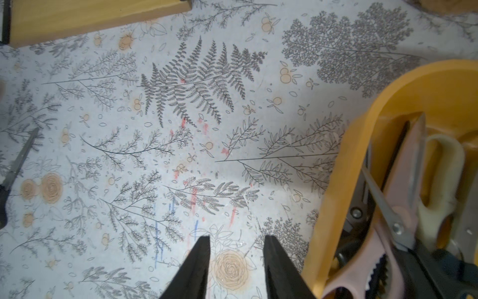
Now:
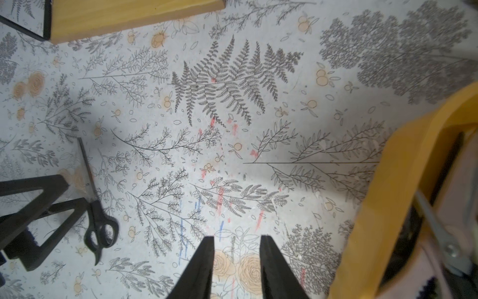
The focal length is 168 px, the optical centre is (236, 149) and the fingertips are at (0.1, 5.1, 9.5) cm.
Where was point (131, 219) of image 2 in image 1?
[104, 226]
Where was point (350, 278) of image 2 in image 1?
[313, 264]
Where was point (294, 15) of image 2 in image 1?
[258, 16]
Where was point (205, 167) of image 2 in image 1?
[178, 167]
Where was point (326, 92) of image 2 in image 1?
[289, 89]
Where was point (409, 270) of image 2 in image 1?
[364, 250]
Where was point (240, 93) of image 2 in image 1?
[209, 93]
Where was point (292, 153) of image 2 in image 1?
[260, 149]
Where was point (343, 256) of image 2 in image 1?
[310, 244]
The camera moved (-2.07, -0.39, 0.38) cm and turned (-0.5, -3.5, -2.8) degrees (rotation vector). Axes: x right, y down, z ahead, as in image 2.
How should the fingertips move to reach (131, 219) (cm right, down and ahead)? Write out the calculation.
Match in image 1: (104, 226)
Lens distortion: small
Corrected for the turn = (104, 226) rotated by (0.5, 3.5, 2.8) degrees = (117, 215)
Parallax in x = 117 - 131 = -14 px
Pixels from centre = 117 - 236 = -119 px
Depth = (focal length * move right - pixels from centre * move ahead) / parallax = (168 * (-2.07) - (-119) * 0.38) / (-14) = (-347.76 - (-45.22)) / (-14) = -302.54 / (-14) = 21.6 cm
Right of the camera ~ -13.5 cm
Down from the camera ~ 8.4 cm
From the fingertips = (right, down, depth) - fingertips = (-13.5, 8.4, 21.6) - (0.1, 5.1, 9.5) = (-13.6, 3.3, 12.1) cm
Between the fingers? no
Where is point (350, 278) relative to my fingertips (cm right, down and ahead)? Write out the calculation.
Match in image 1: (313, 264)
Lens distortion: small
Corrected for the turn = (313, 264) rotated by (0.5, 3.5, 2.8) degrees = (319, 269)
Parallax in x = 319 - 350 = -31 px
Pixels from centre = 319 - 236 = 83 px
Depth = (focal length * move right - pixels from centre * move ahead) / parallax = (168 * (-2.07) - 83 * 0.38) / (-31) = (-347.76 - 31.54) / (-31) = -379.3 / (-31) = 12.2 cm
Right of the camera ~ 8.3 cm
Down from the camera ~ 8.8 cm
From the fingertips = (right, down, depth) - fingertips = (8.3, 8.8, 12.2) - (0.1, 5.1, 9.5) = (8.2, 3.7, 2.7) cm
Between the fingers? no
